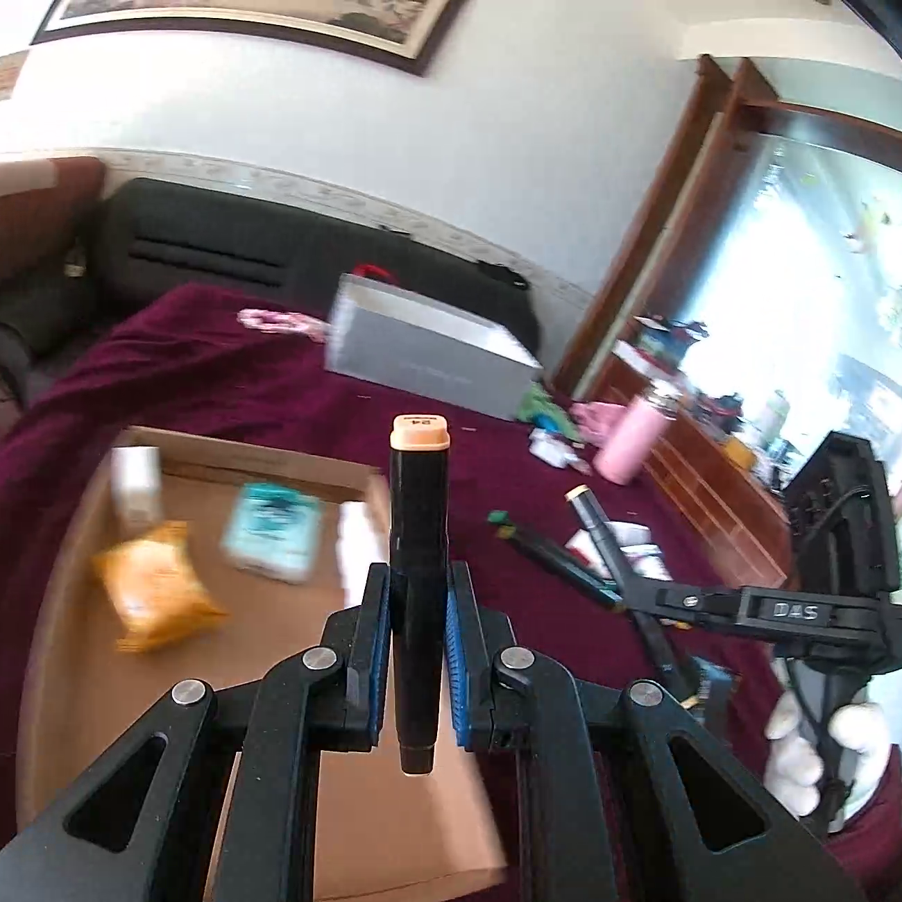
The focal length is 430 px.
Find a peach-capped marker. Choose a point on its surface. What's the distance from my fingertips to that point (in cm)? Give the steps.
Where the fingertips would meet: pixel (412, 580), depth ≈ 13.1 cm
Peach-capped marker: pixel (418, 556), depth ≈ 9.8 cm
Ahead = object depth − fingertip depth = 9.8 − 13.1 = -3.3 cm
Right of the fingertips ≈ 0.2 cm
Down from the fingertips ≈ -1.5 cm
Total distance = √(ahead² + right² + down²) = √((-3.3)² + 0.2² + (-1.5)²) = 3.6 cm
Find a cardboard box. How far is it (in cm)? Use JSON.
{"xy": [85, 597], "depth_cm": 17.6}
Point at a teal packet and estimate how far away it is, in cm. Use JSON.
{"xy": [273, 531], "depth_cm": 26.3}
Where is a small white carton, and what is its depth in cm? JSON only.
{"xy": [137, 483], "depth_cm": 21.3}
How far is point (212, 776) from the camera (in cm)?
5.2
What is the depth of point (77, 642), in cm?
15.7
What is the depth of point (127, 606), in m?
0.172
